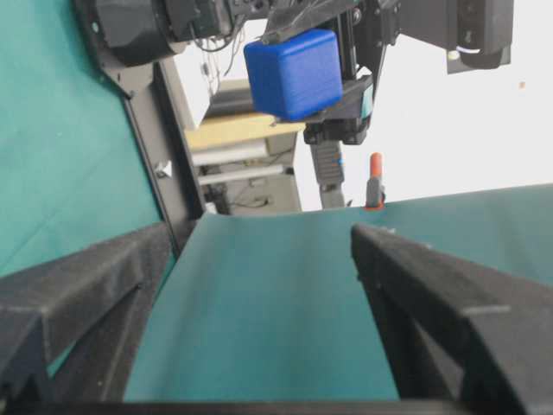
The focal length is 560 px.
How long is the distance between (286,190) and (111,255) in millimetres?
1884

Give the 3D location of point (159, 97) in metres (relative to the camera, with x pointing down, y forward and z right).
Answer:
(-0.177, 0.840, -0.168)

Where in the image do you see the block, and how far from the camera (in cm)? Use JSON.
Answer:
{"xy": [294, 73], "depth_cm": 30.1}

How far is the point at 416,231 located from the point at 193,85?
515 mm

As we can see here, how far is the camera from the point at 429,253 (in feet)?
0.398

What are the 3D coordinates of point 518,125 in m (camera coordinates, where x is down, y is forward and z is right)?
(-0.335, 2.085, 0.916)

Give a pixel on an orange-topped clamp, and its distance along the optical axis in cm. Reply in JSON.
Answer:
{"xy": [376, 177], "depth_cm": 91.8}

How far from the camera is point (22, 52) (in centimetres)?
54.7

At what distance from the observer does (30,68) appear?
0.558 metres

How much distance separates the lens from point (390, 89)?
208.0cm

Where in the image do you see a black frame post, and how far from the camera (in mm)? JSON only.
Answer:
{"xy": [174, 173], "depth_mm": 870}

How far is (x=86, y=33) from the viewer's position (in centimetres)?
63.9

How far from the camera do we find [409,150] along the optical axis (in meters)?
2.179

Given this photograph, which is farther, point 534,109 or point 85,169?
point 534,109

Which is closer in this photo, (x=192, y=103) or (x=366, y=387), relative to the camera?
(x=366, y=387)

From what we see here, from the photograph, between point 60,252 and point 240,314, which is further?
point 240,314

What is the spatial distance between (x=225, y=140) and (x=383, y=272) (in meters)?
1.739

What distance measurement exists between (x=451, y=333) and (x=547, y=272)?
2.220 ft

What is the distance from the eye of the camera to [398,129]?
214.7cm

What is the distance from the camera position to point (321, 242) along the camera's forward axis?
0.830 meters
